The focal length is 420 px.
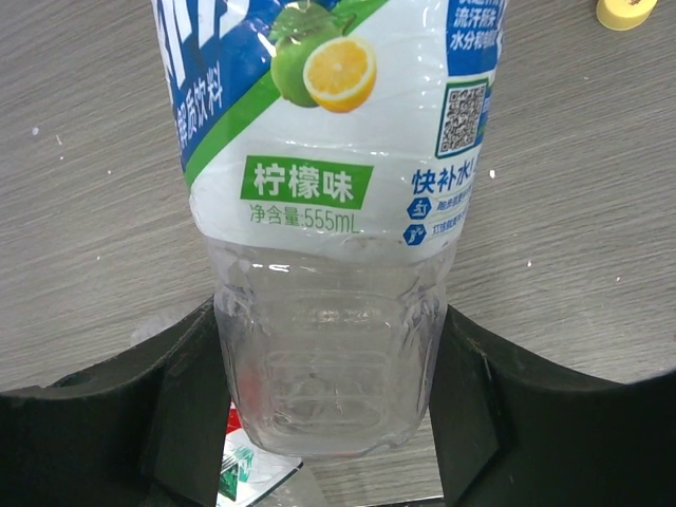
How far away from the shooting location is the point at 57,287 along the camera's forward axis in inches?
13.79

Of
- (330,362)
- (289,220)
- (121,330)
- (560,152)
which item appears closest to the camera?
(289,220)

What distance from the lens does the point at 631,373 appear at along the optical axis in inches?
9.31

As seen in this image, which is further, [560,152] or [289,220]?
[560,152]

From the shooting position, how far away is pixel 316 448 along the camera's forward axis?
0.404 feet

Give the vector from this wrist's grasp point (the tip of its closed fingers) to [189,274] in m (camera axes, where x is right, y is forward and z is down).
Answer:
(-0.111, 0.169, -0.004)

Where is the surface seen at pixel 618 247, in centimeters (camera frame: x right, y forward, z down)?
(16.7, 24.5, -0.5)

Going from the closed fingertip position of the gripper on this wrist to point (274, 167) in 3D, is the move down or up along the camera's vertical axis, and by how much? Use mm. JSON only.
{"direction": "up", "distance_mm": 35}

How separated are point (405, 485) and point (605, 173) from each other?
0.231 metres

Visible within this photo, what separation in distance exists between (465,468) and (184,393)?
6.6 centimetres

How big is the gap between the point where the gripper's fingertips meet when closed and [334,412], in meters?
0.043

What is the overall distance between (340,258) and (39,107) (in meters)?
0.421

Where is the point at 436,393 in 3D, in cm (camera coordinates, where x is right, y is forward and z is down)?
(2.8, 12.0, 4.0)

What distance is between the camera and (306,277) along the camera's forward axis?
0.093 m

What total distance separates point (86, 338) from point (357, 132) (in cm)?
34.8

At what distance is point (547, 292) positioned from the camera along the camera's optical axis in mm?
252

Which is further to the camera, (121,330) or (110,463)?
(121,330)

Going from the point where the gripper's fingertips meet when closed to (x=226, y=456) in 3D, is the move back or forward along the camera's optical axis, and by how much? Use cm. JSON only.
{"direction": "forward", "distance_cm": 8.2}

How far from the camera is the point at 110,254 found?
0.340m

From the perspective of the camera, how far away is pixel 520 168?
264 mm

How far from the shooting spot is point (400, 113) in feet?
0.241

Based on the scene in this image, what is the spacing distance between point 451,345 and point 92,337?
32.9cm

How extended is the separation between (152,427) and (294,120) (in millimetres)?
62

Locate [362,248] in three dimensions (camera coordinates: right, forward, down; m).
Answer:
(0.005, 0.087, -0.001)

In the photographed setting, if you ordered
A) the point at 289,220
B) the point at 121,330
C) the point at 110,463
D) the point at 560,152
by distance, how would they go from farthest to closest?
the point at 121,330, the point at 560,152, the point at 289,220, the point at 110,463

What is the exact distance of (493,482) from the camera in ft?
0.259

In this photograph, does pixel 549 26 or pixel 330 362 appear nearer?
pixel 330 362
